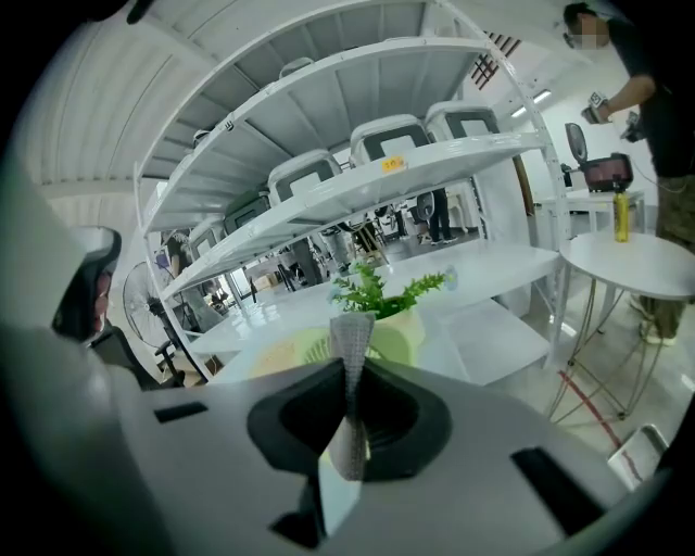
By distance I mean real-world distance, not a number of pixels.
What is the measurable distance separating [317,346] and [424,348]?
0.20m

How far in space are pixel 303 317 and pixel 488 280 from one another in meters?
0.69

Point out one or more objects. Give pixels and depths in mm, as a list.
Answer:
- cloth (351, 357): 92 mm

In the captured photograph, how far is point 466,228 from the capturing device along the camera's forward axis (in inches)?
105.83

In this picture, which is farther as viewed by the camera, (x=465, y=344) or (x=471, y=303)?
(x=465, y=344)

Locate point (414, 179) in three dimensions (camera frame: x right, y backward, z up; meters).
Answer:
(0.232, -0.544, 0.369)

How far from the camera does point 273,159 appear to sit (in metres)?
0.73

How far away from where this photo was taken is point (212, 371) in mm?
1540

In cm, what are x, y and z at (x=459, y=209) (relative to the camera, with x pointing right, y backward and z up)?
(199.0, -260.3, 127.0)

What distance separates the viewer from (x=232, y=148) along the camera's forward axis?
49.8 centimetres

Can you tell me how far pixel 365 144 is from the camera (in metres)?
0.48

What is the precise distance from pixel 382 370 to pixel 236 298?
1592mm

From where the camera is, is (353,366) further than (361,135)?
No

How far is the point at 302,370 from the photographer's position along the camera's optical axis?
0.264 feet

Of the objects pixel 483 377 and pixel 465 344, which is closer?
pixel 483 377

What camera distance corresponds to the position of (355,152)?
20.34 inches

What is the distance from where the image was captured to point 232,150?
51.0 cm

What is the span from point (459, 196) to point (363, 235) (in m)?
1.96
